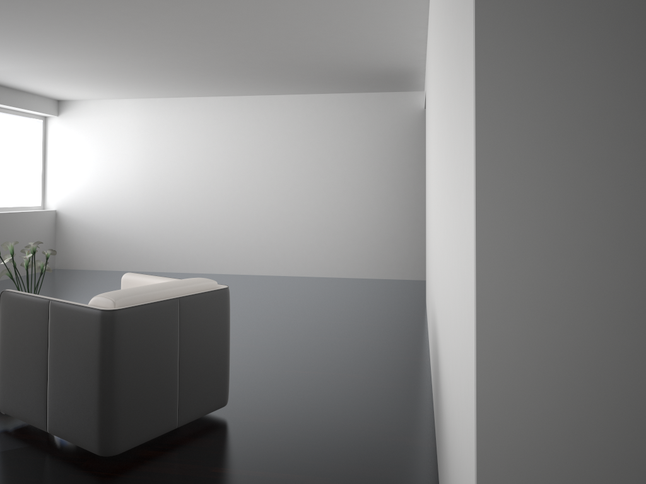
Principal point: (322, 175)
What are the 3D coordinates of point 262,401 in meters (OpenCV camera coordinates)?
(-0.34, 1.25, 3.06)

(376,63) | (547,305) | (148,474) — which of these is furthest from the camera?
(376,63)

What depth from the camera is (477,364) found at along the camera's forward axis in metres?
0.81

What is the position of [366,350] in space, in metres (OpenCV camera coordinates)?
(0.32, 1.28, 4.07)

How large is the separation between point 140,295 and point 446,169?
5.22ft

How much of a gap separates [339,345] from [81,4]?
313 centimetres

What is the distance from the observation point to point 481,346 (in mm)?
812

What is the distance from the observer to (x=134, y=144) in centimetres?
805

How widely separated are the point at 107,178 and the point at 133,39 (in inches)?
147

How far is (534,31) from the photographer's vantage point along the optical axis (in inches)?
32.0

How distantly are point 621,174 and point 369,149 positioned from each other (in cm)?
670

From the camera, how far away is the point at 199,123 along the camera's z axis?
7.90 m

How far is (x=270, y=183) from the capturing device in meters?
7.69

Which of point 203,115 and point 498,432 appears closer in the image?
point 498,432

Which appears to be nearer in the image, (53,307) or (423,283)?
(53,307)

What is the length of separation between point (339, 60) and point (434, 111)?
299cm

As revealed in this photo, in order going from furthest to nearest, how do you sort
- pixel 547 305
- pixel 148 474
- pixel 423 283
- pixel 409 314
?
1. pixel 423 283
2. pixel 409 314
3. pixel 148 474
4. pixel 547 305

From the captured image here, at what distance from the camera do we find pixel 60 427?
2479 millimetres

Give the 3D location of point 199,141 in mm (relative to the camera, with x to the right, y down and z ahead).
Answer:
(-1751, -482, 7888)

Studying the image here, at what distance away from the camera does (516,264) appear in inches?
31.8

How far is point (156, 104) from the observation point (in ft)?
26.3

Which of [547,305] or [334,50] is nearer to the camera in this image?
[547,305]

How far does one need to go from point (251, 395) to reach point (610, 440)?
266cm
